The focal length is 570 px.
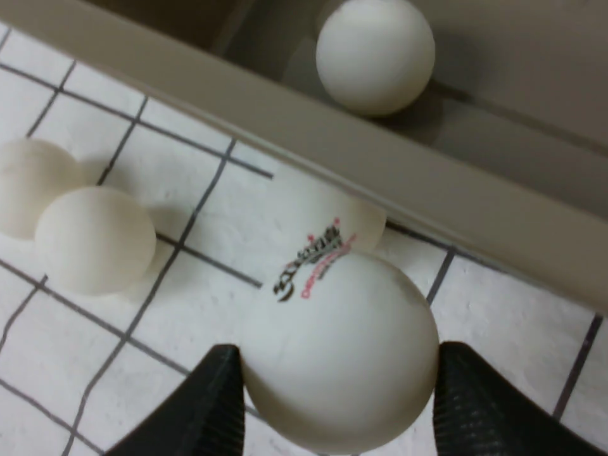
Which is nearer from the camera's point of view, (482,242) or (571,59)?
(482,242)

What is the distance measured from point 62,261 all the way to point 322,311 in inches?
5.42

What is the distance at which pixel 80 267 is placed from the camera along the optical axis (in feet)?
0.68

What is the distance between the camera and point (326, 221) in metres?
0.18

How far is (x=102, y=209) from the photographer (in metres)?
0.21

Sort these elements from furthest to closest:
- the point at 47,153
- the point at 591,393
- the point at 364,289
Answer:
the point at 47,153
the point at 591,393
the point at 364,289

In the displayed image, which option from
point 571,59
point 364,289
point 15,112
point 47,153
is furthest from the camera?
point 15,112

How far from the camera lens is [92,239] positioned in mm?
205

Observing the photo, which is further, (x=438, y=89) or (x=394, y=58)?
(x=438, y=89)

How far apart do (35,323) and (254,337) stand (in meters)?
0.17

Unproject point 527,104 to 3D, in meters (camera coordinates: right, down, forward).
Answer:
(0.078, -0.043, 0.199)

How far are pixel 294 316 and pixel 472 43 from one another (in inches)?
6.07

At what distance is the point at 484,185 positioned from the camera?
0.11m

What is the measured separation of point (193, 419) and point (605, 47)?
188 millimetres

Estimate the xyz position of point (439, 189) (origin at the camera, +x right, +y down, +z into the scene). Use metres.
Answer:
(0.026, -0.007, 0.110)

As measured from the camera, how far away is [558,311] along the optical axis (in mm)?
181

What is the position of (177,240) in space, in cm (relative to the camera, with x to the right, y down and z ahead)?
(-5.1, 0.5, 23.3)

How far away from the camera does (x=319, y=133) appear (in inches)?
4.71

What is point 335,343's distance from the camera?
9.7cm

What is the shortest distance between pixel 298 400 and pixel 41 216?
16.2cm

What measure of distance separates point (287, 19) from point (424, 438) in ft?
0.56

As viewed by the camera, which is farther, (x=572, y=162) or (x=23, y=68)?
(x=23, y=68)

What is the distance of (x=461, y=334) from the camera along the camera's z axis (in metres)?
0.19
